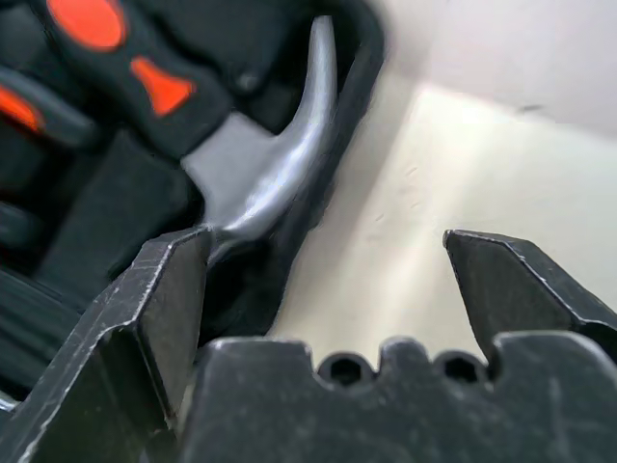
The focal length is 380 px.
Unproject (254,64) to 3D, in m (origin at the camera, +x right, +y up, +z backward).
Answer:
(-0.016, 0.055, -0.124)

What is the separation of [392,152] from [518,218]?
0.143 feet

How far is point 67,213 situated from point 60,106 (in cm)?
3.4

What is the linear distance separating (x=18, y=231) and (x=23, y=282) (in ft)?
0.052

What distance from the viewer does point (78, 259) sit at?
0.387 ft

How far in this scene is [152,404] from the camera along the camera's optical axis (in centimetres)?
6.5

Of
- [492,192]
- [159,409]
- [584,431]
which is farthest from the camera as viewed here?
[492,192]

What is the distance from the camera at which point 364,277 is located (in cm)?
11.7

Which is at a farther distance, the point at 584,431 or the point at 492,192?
the point at 492,192

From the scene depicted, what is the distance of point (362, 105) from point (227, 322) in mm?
81

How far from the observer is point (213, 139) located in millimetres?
122

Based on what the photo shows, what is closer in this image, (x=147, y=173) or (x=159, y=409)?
(x=159, y=409)

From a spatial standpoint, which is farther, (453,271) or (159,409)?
(453,271)

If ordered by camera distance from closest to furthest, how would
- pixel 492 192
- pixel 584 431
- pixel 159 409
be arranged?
1. pixel 584 431
2. pixel 159 409
3. pixel 492 192

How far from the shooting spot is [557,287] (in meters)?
0.067

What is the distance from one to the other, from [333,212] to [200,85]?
0.196ft

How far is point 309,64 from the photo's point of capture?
123 mm

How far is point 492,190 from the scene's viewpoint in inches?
4.69

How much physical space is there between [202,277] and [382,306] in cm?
5.4

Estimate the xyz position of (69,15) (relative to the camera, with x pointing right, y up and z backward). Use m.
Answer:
(-0.077, 0.070, -0.123)

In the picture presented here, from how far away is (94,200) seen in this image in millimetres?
122

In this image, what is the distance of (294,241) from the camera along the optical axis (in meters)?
0.118

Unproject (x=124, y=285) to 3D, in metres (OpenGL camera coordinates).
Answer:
(-0.032, -0.010, -0.067)
